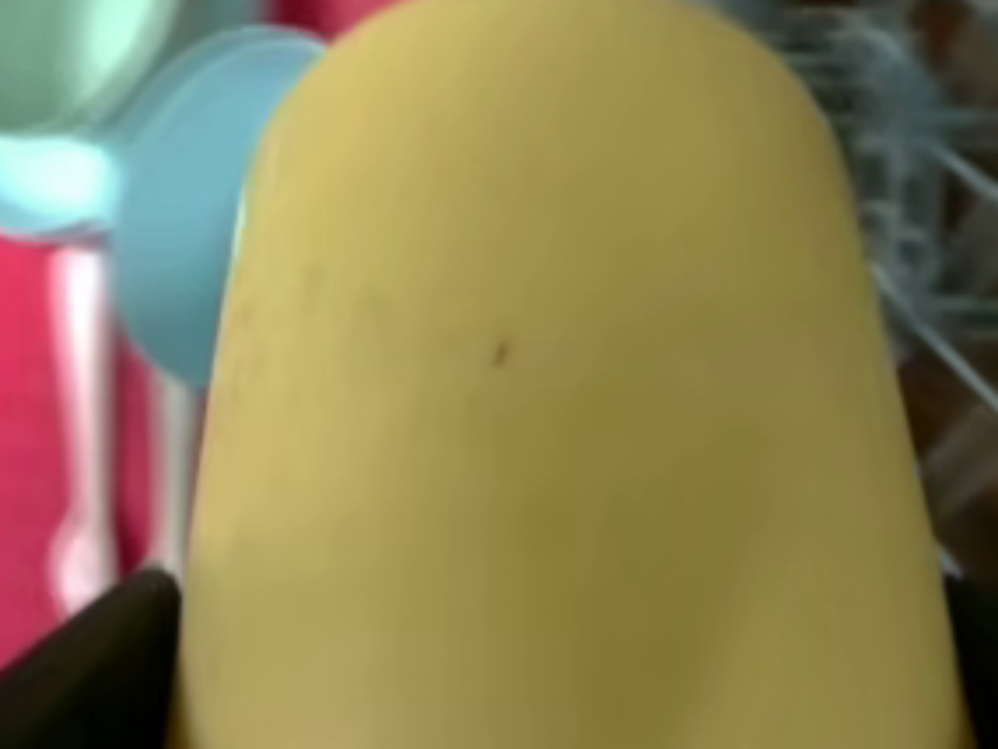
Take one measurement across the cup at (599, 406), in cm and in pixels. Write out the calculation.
Physical span ≈ 5.3 cm
Opposite edges: (211, 406), (898, 406)
Span in pixels = 898 − 211 = 687 px
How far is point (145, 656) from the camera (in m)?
0.081
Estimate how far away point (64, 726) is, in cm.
7.0
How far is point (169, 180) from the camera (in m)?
0.397
